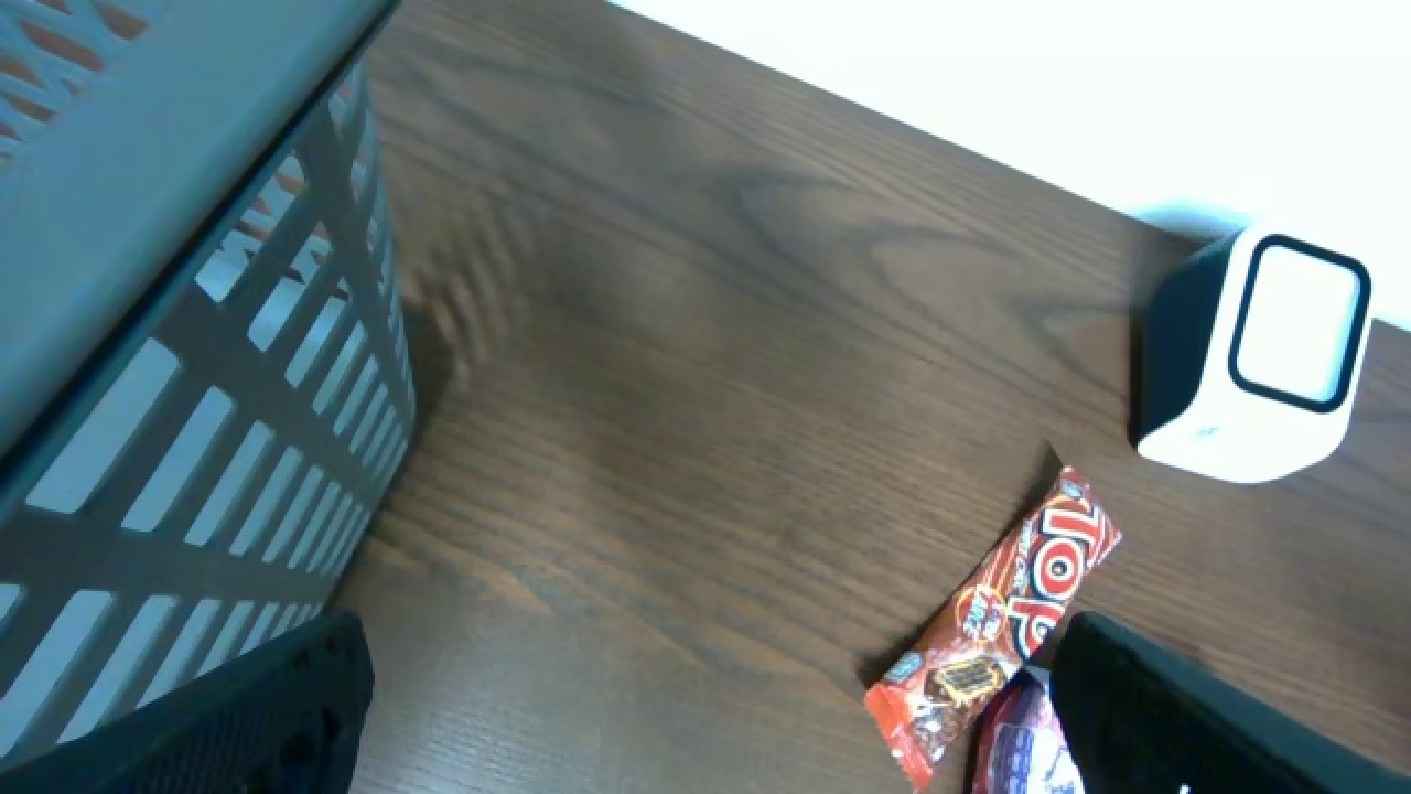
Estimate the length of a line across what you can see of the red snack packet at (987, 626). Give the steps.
Real size ≈ 16.2 cm
Opposite edges: (889, 747), (1093, 498)
Size in pixels = √((1093 − 889)² + (747 − 498)²) = 322 px
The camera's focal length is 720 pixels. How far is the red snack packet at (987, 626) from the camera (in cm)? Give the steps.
Depth = focal length × real size / size in pixels = 720 × 16.2 / 322 = 36.2 cm
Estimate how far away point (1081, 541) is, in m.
0.358
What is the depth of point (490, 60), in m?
0.412
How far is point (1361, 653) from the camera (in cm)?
40.1
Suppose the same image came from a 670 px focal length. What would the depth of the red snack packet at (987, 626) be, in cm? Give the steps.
Depth = focal length × real size / size in pixels = 670 × 16.2 / 322 = 33.7 cm
